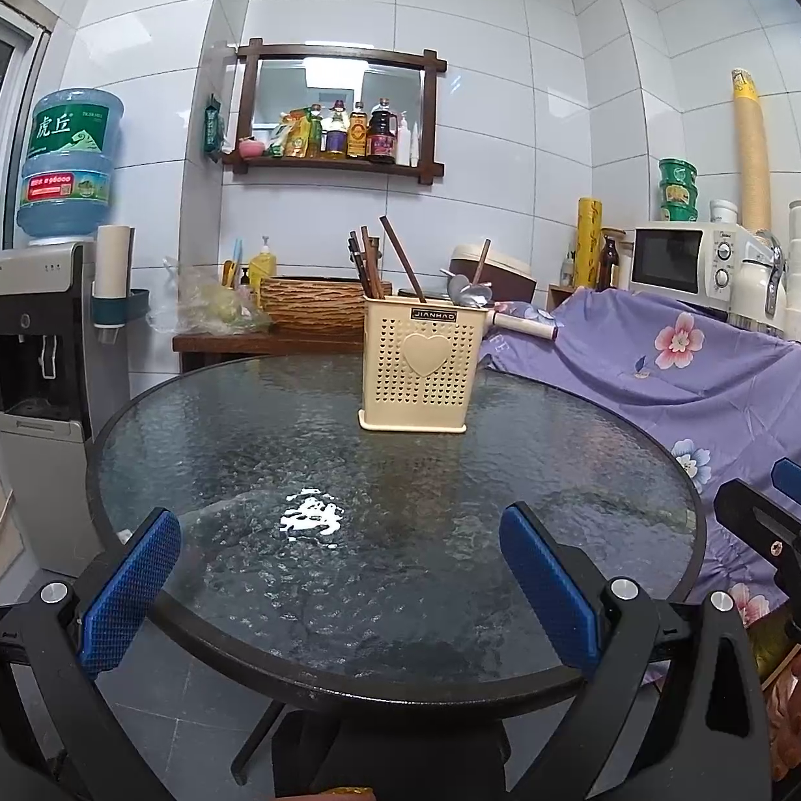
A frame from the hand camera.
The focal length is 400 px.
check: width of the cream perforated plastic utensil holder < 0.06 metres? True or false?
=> False
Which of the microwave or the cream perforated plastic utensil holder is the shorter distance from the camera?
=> cream perforated plastic utensil holder
